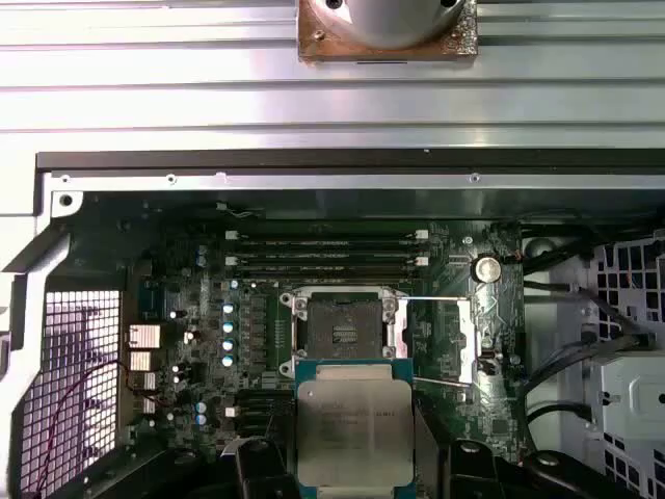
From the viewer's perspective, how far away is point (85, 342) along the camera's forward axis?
25.8 cm

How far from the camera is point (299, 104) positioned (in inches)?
14.14

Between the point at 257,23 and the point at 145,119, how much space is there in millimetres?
130

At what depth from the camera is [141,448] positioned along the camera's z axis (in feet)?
1.011

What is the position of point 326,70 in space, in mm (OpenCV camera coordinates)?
(-3, -162, 362)

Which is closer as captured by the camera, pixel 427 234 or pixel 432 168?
pixel 432 168

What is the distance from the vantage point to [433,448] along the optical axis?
0.118 m

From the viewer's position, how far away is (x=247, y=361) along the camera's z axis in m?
0.328

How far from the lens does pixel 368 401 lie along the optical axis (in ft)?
0.496

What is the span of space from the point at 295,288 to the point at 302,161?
161mm

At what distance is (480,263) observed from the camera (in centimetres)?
32.5

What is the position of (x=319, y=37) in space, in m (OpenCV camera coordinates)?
(-0.009, -0.188, 0.358)

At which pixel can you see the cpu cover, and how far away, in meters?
[443,338], 0.327 meters

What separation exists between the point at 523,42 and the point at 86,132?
1.281 feet

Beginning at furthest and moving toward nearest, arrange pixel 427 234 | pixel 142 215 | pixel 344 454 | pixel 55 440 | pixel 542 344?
1. pixel 542 344
2. pixel 427 234
3. pixel 142 215
4. pixel 55 440
5. pixel 344 454

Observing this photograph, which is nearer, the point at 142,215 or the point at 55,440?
the point at 55,440

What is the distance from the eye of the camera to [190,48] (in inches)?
14.33

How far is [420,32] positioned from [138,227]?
0.270m
